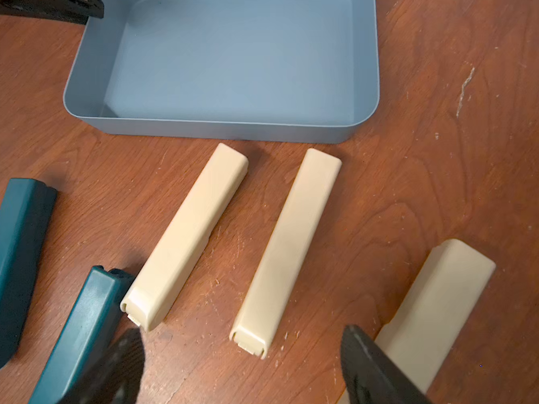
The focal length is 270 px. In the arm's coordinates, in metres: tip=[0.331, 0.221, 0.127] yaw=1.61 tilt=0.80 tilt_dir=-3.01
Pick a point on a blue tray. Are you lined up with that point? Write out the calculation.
Blue tray: at (231, 45)
Spot straight below the gripper: (262, 320)
Offset right in the image ≈ -0.032 m
Offset up in the image ≈ 0.242 m
Image right, in the arm's axes = (cos(yaw), sin(yaw)) = (cos(1.61), sin(1.61)) = (-0.039, 0.999)
Image up, in the arm's axes = (-sin(yaw), cos(yaw)) = (-0.999, -0.039)
Move = offset right * image right + offset up * image up = -0.032 * (-0.039, 0.999) + 0.242 * (-0.999, -0.039) = (-0.241, -0.041) m
New position = tip + move = (0.331, 0.221) + (-0.241, -0.041) = (0.090, 0.180) m
Distance to move = sqrt((-0.241)^2 + (-0.041)^2) = 0.244 m
Lined up (within 0.02 m)? 0.244 >= 0.02, so no
